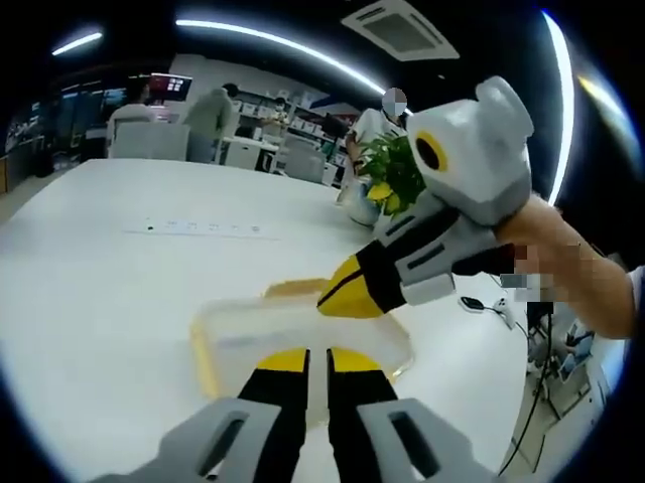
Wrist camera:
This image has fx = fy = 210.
Comparing the potted green plant at (401, 179) and point (381, 358), the smaller distance from the camera belongs to point (381, 358).
The depth of point (206, 216) is 392 millimetres.
In the real scene, the potted green plant at (401, 179) and point (327, 83) are separated by 5486 millimetres, point to point.
A straight line from point (421, 256) to point (381, 358) would be 171 millimetres long.
